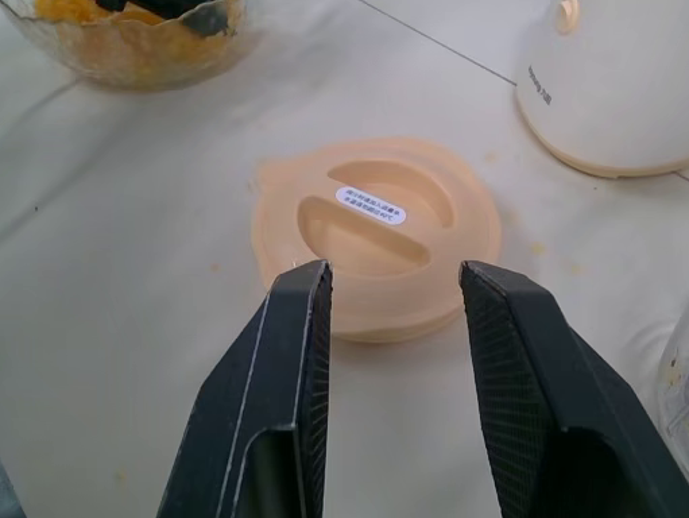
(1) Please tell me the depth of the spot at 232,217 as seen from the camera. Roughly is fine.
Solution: 12 in
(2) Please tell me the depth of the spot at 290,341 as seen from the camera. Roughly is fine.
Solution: 3 in
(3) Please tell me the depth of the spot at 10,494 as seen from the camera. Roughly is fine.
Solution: 9 in
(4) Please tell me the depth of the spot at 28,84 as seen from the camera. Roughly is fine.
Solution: 15 in
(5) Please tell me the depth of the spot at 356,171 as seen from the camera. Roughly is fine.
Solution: 12 in
